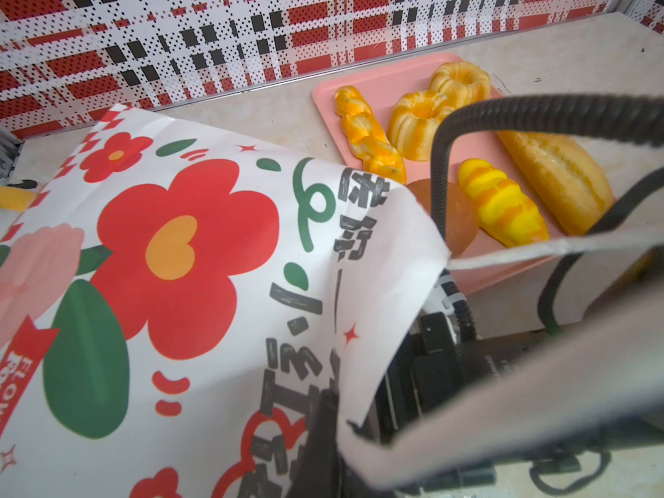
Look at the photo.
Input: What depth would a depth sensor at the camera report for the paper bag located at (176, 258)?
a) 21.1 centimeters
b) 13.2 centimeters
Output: b)
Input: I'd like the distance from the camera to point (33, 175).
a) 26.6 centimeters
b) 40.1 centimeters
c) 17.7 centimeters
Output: b)
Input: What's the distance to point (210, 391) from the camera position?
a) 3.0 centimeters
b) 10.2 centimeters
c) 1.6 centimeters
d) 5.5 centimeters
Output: b)
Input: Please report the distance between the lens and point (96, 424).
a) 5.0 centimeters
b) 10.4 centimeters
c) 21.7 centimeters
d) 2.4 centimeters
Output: b)
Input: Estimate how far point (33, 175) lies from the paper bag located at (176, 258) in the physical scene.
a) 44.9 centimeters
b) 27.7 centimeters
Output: a)
